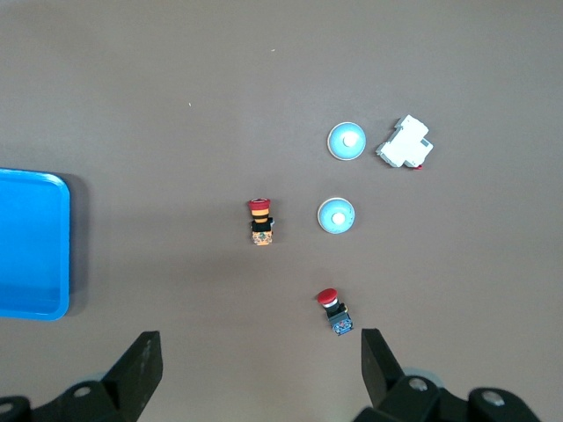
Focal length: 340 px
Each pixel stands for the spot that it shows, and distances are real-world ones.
**Question:** Based on this photo, what's the distance between the spot at pixel (422, 325) and the spot at pixel (283, 266)? Round it.
**Answer:** 28 centimetres

**Question:** I need to know: is the spot at pixel (298, 74) over 31 centimetres from the camera? Write 1 for yes and 0 for no.
**Answer:** 1

**Question:** What's the range from the camera to the spot at pixel (440, 38)? Round it.
**Answer:** 56 centimetres

**Question:** Tell me the distance between the camera and the spot at pixel (523, 274). Round it.
**Answer:** 62 centimetres

**Question:** Report the depth value at the spot at pixel (283, 266). Round it.
**Answer:** 62 centimetres

